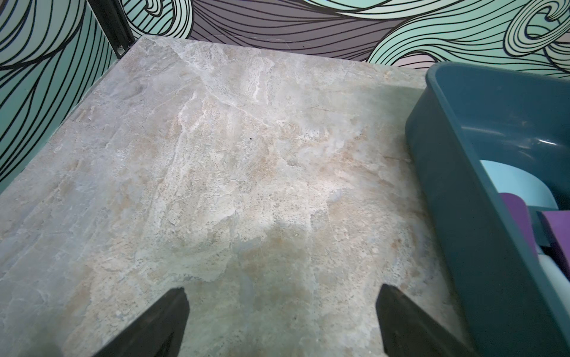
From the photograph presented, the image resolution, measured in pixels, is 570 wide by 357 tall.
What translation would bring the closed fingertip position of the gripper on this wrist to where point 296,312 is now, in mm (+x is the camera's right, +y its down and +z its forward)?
(10, 37, 47)

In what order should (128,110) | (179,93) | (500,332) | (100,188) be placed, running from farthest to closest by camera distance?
(179,93)
(128,110)
(100,188)
(500,332)

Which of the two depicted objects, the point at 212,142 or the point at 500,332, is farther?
the point at 212,142

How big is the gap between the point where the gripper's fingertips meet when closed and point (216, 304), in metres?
0.07

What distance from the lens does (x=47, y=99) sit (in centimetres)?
25.9

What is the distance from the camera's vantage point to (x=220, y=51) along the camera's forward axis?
0.32 meters

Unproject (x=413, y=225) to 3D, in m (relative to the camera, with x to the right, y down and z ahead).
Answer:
(0.124, 0.039, 0.187)

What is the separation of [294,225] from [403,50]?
15.69 inches

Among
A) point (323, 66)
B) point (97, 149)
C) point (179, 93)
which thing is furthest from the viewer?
point (323, 66)

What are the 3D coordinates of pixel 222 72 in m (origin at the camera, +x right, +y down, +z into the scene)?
(-0.087, -0.149, 0.293)

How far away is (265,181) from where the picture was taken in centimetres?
19.8

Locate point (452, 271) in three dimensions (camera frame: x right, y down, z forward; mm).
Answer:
(135, 67, 157)

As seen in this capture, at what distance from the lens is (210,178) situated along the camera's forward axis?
0.20 metres

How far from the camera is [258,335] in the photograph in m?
0.13

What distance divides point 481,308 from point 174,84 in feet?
1.20

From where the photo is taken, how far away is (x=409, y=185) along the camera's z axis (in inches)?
8.32

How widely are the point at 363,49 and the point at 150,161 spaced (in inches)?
15.67

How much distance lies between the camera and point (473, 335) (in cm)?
13.8

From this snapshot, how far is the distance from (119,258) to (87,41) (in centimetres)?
35.4

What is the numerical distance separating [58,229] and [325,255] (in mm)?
215

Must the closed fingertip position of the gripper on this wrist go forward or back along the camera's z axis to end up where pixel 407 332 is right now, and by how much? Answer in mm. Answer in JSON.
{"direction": "back", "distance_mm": 22}

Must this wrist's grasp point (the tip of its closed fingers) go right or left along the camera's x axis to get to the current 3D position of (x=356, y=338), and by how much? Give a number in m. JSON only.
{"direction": "right", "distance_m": 0.051}

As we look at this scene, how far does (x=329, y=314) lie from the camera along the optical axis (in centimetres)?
14.3

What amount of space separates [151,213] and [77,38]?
0.32 metres

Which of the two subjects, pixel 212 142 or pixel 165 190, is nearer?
pixel 165 190

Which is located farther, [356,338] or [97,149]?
[97,149]

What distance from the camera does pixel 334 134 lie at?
24.3cm
